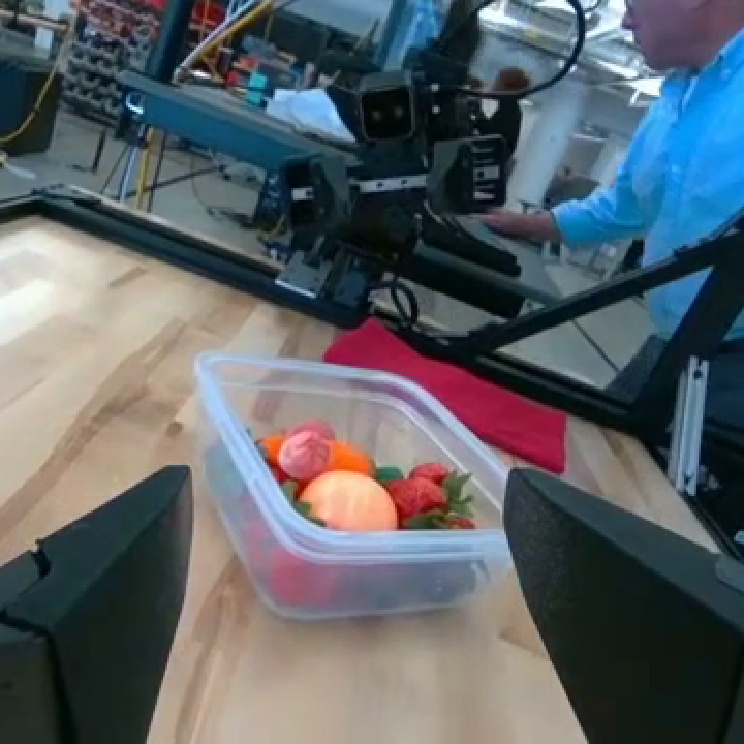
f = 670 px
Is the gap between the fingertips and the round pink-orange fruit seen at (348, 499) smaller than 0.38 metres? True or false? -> True.
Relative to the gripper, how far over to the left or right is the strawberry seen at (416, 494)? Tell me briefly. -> For the strawberry seen at (416, 494): 0.058 metres to the right.
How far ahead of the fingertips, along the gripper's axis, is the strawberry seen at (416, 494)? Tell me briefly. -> I'd say 0.230 metres.
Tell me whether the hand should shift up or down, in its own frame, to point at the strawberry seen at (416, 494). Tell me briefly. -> Move the gripper down.
